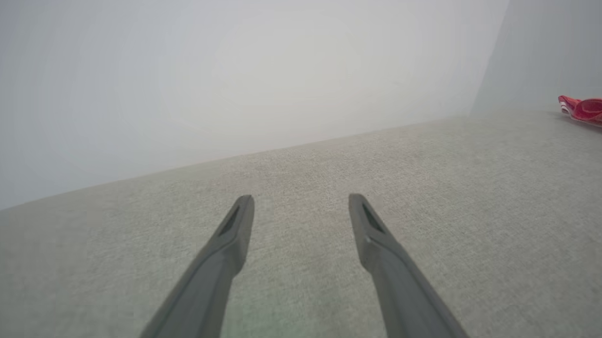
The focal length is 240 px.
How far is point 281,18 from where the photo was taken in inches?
13.79

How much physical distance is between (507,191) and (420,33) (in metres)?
0.387

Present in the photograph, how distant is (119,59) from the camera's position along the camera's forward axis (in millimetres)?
310

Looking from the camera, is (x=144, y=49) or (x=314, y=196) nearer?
(x=314, y=196)

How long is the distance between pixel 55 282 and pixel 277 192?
0.181 meters

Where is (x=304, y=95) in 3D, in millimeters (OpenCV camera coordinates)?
(6, -134, 431)

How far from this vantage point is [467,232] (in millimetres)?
165

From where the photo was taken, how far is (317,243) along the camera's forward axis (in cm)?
17.4

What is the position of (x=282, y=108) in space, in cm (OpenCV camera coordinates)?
(-3.3, -10.9, 43.1)

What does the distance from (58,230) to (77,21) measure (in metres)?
0.245

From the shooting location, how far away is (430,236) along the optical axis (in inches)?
6.54

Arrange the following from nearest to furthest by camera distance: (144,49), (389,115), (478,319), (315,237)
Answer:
(478,319)
(315,237)
(144,49)
(389,115)

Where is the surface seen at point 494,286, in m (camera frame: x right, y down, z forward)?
(0.113, 0.069, 0.136)

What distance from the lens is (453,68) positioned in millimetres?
527

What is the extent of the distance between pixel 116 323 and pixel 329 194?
170 millimetres

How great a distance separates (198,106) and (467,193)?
37.2 cm

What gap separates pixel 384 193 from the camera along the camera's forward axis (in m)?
0.204

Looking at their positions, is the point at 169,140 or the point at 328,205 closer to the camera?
the point at 328,205

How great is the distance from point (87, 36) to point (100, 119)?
11.1cm

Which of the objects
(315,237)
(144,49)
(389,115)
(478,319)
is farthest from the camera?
(389,115)

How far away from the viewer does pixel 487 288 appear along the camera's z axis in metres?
0.136

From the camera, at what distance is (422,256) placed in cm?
15.5

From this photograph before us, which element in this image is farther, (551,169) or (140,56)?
(140,56)
